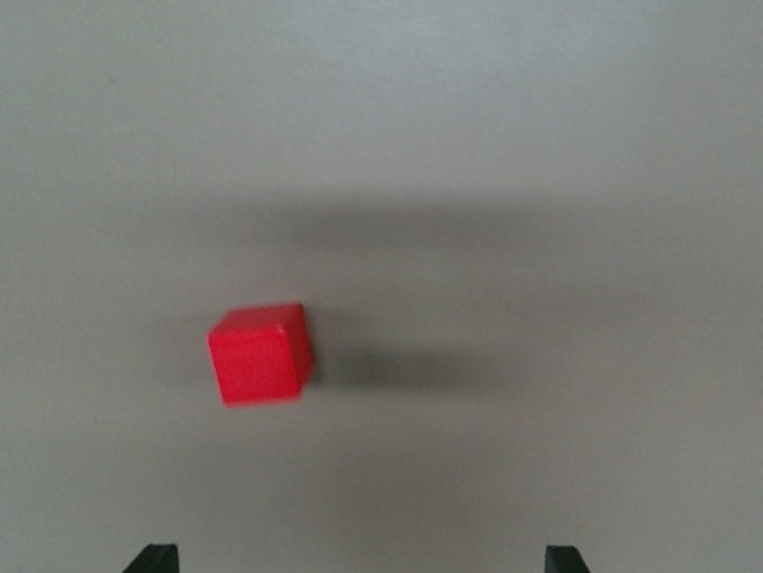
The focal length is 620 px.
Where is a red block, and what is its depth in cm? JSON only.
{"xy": [261, 354], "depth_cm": 36.3}
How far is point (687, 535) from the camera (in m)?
0.455
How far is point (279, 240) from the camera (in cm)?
39.2
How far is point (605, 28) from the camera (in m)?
0.344
